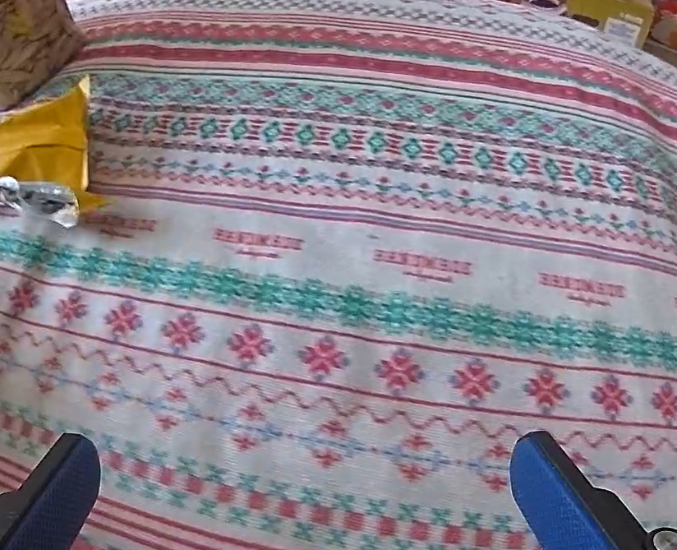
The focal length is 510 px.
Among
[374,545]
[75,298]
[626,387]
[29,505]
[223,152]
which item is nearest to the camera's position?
[29,505]

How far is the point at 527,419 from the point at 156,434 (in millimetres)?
133

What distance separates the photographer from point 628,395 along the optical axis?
0.557 feet

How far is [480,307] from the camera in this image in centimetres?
19.3

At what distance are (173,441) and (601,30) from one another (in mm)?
1003

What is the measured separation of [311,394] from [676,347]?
15.6 cm

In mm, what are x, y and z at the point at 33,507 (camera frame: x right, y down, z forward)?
(-53, 41, 70)

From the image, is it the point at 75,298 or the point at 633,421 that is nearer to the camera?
the point at 633,421

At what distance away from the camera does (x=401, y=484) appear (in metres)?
0.157

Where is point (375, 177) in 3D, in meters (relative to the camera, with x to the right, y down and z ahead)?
(0.017, -0.045, 0.229)

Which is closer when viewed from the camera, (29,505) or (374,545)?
(29,505)

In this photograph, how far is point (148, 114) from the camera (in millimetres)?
260

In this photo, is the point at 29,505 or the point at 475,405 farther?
the point at 475,405

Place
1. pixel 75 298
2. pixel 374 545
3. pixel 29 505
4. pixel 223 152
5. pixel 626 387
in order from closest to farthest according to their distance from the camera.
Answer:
pixel 29 505 < pixel 374 545 < pixel 626 387 < pixel 75 298 < pixel 223 152

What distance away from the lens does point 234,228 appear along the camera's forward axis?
0.711ft

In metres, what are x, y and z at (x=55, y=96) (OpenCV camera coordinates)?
(-0.177, -0.115, 0.270)

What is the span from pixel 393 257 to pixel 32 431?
0.163 meters

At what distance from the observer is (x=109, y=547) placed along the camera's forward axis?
5.68 inches

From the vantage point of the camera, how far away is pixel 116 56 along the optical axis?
0.945 ft

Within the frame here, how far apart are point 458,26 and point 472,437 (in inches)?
10.31

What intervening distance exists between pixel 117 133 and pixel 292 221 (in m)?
0.120

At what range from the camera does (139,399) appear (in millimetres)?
174

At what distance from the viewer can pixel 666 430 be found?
16.1cm
